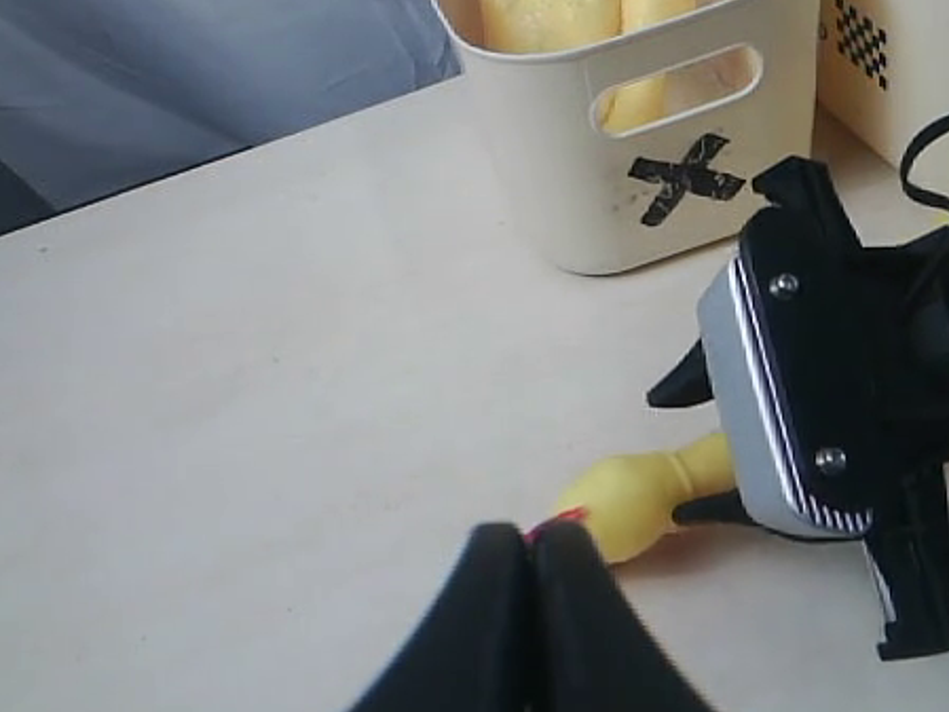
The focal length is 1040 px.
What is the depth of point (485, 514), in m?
0.457
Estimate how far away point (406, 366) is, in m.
0.530
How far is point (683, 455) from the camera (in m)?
0.401
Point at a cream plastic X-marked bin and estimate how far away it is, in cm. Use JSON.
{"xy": [601, 201], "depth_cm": 49.7}
